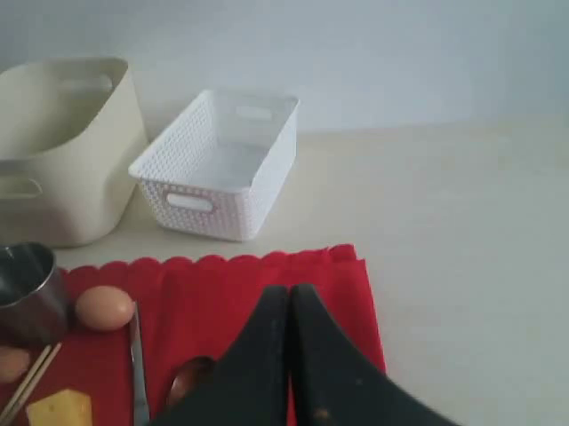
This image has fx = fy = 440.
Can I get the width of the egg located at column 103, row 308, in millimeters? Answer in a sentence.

Measured across, the egg located at column 103, row 308 comes to 54 mm.

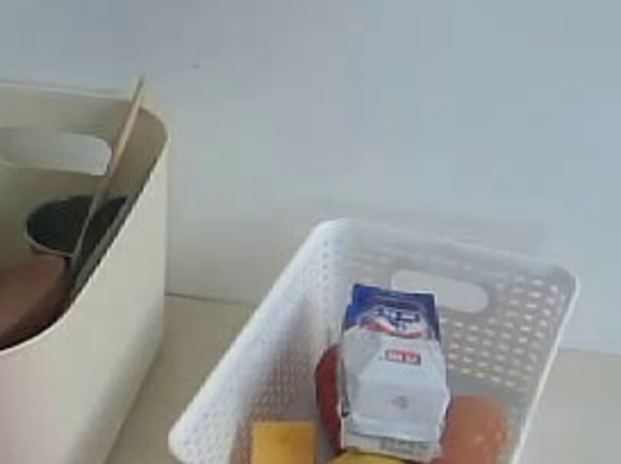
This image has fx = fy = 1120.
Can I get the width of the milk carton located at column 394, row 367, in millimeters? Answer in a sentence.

Measured across, the milk carton located at column 394, row 367 comes to 48 mm.

